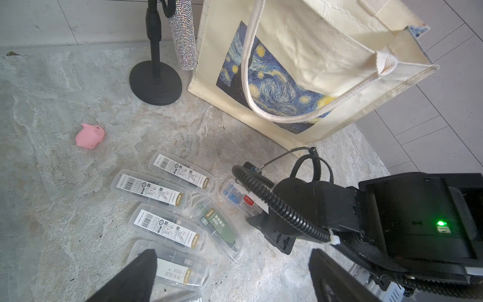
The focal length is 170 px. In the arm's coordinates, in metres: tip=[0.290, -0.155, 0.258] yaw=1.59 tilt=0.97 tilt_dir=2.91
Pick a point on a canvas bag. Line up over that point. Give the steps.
Canvas bag: at (314, 52)
Going straight down, the gripper lands at: (188, 249)
Error right in the picture ≈ 0.111 m
Error up in the picture ≈ 0.220 m
Picture right, in the arm's axes = (cos(yaw), sin(yaw)) = (cos(1.59), sin(1.59)) = (-0.019, 1.000)
Picture up, in the arm's axes = (-sin(yaw), cos(yaw)) = (-1.000, -0.019)
Move = error right × picture right + error up × picture up = 0.111 × (-0.019, 1.000) + 0.220 × (-1.000, -0.019) = (-0.222, 0.107) m
Target = tip + move = (0.290, -0.155) + (-0.222, 0.107) = (0.068, -0.048) m
Length of the move = √((-0.222)² + 0.107²) = 0.246 m
Lined up to begin with (within 0.02 m)? 0.246 ≥ 0.02, so no
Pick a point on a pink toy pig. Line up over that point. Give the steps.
Pink toy pig: at (90, 135)
Going straight down, the gripper lands at: (188, 249)
Error right in the picture ≈ -0.190 m
Error up in the picture ≈ 0.167 m
Picture right, in the arm's axes = (cos(yaw), sin(yaw)) = (cos(1.59), sin(1.59)) = (-0.019, 1.000)
Picture up, in the arm's axes = (-sin(yaw), cos(yaw)) = (-1.000, -0.019)
Move = error right × picture right + error up × picture up = -0.190 × (-0.019, 1.000) + 0.167 × (-1.000, -0.019) = (-0.163, -0.193) m
Target = tip + move = (0.290, -0.155) + (-0.163, -0.193) = (0.127, -0.348) m
Length of the move = √((-0.163)² + (-0.193)²) = 0.253 m
Lined up to begin with (within 0.02 m)? 0.253 ≥ 0.02, so no
